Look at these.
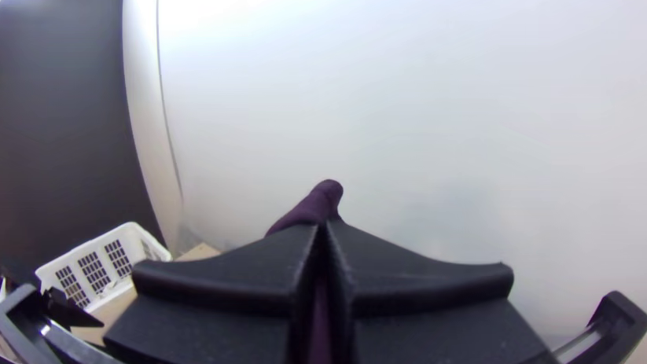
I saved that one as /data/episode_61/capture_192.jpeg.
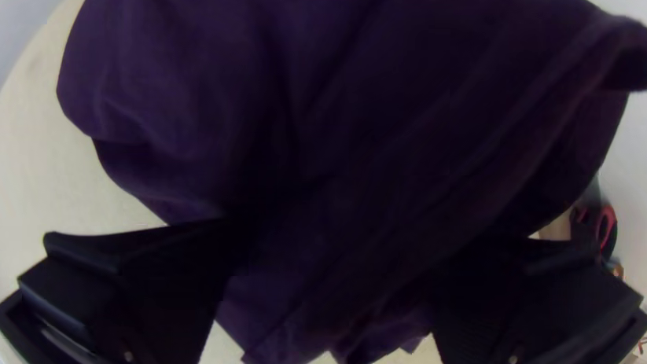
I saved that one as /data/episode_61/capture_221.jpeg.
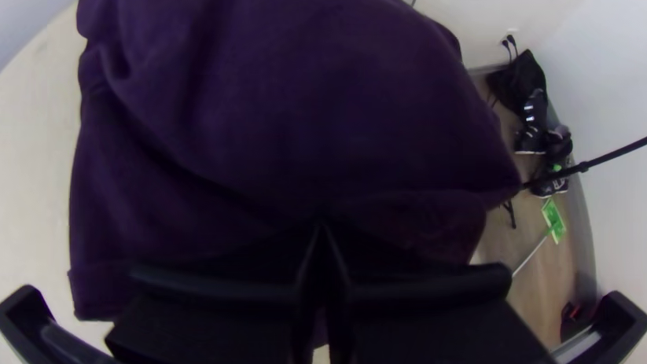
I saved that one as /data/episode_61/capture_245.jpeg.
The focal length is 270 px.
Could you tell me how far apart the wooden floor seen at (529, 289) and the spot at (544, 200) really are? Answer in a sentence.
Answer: Between the wooden floor seen at (529, 289) and the spot at (544, 200), the distance is 17.5 inches.
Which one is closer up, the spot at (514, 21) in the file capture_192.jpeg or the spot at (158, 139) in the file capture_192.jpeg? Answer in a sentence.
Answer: Between the spot at (158, 139) in the file capture_192.jpeg and the spot at (514, 21) in the file capture_192.jpeg, the nearer to the camera turns out to be the spot at (514, 21) in the file capture_192.jpeg.
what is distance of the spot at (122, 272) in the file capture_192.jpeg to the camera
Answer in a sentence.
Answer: Seen from the camera, the spot at (122, 272) in the file capture_192.jpeg lies at a depth of 33.8 inches.
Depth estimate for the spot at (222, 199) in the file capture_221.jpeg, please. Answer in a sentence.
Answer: The distance from the camera to the spot at (222, 199) in the file capture_221.jpeg comes out to 4.1 inches.
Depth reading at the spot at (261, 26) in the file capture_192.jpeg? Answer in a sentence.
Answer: The spot at (261, 26) in the file capture_192.jpeg sits 22.0 inches from the camera.
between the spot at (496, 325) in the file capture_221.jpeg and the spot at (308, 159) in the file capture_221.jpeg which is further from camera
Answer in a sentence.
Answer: Comparing the spot at (496, 325) in the file capture_221.jpeg with the spot at (308, 159) in the file capture_221.jpeg, the object at greater depth is the spot at (308, 159) in the file capture_221.jpeg.
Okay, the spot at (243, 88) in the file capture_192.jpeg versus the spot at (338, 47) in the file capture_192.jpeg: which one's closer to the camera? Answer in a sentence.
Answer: Of the spot at (243, 88) in the file capture_192.jpeg and the spot at (338, 47) in the file capture_192.jpeg, the camera is closer to the spot at (338, 47) in the file capture_192.jpeg.
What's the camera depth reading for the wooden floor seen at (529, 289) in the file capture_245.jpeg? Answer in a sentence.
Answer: The wooden floor seen at (529, 289) in the file capture_245.jpeg has a depth from the camera of 37.2 inches.
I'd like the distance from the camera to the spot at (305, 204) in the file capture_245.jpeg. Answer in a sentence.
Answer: The spot at (305, 204) in the file capture_245.jpeg lies at roughly 4.6 inches from the camera.
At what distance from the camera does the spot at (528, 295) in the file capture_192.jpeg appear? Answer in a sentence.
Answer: The spot at (528, 295) in the file capture_192.jpeg sits 17.3 inches from the camera.
